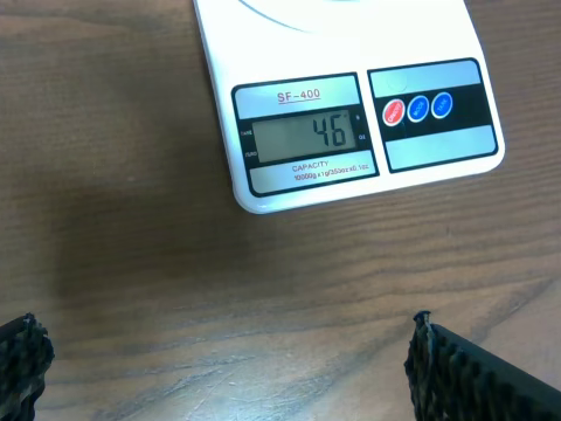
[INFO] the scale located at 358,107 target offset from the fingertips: Right by 0.065 meters / up by 0.035 meters / forward by 0.127 meters
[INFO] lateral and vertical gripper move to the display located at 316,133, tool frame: Right by 0.042 meters / up by 0.023 meters
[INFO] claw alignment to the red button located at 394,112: Right by 0.085 meters / up by 0.031 meters
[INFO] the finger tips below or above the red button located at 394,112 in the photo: Below
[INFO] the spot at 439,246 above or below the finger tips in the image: Above
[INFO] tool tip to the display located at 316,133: 0.126 meters
